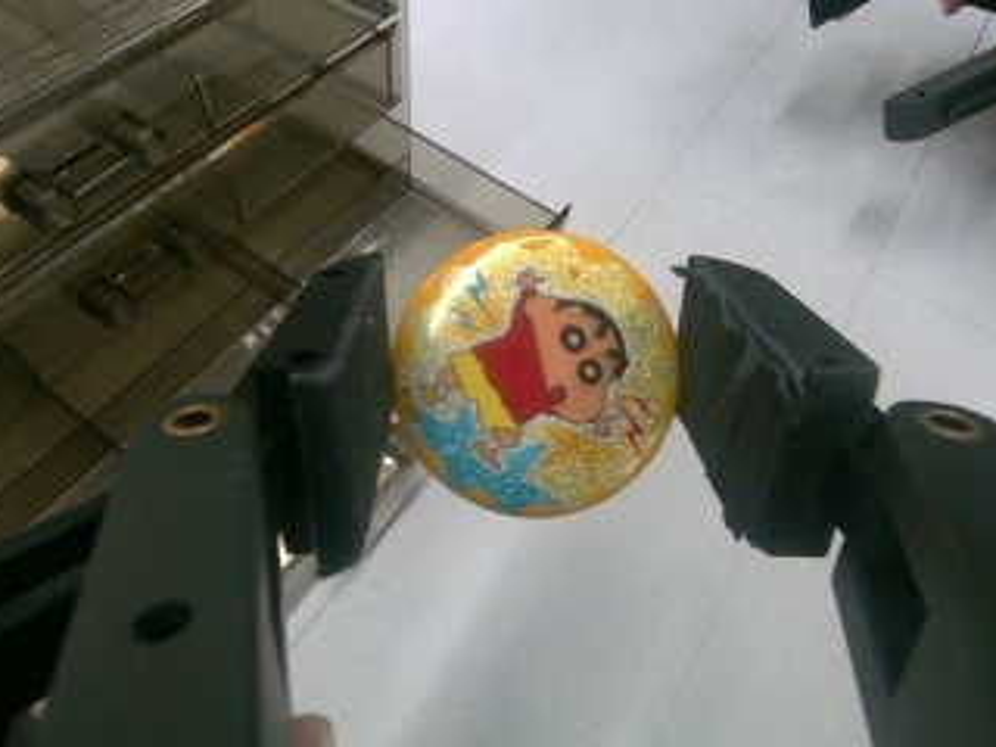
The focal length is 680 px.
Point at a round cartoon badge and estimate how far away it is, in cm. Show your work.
Location: (536, 340)
Endpoints: (535, 231), (535, 515)
Apparent size = 515 - 231 = 284 px
Real size ~ 4.3 cm
Depth = focal length * real size / apparent size = 680 * 4.3 / 284 = 10.3 cm
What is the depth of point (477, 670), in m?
0.176
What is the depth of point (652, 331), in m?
0.103
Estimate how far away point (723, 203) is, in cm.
28.3
